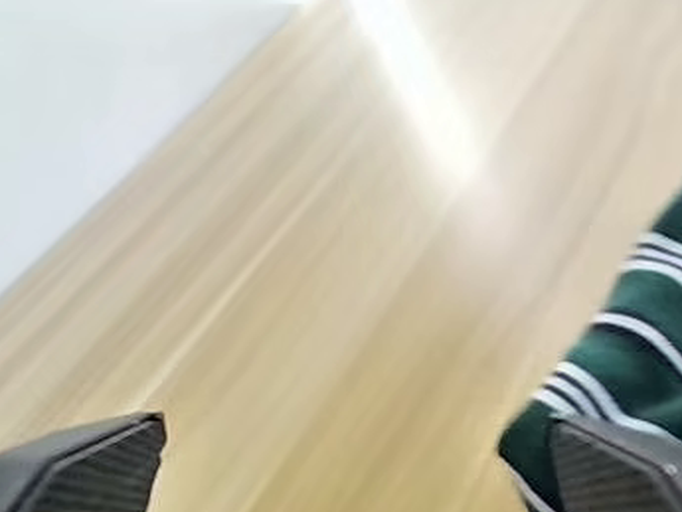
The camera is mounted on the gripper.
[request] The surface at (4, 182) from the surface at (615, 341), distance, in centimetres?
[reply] ~63.1 centimetres
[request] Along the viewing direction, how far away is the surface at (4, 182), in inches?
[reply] Maybe 24.3 inches.
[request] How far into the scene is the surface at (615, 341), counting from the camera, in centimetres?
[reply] 13.2 centimetres, roughly.
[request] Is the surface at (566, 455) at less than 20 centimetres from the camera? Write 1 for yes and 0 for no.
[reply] 1
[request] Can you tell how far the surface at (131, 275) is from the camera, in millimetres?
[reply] 443 millimetres from the camera.
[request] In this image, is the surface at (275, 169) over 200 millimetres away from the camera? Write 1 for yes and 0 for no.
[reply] 1
